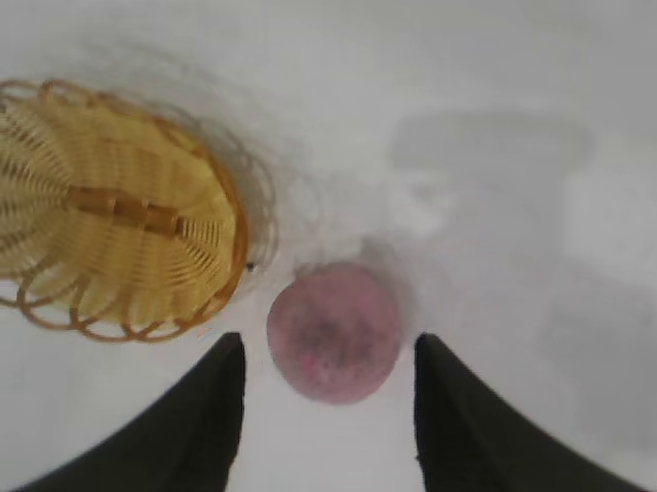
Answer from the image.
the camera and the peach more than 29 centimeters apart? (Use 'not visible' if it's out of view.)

no

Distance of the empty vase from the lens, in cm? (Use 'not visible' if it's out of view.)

not visible

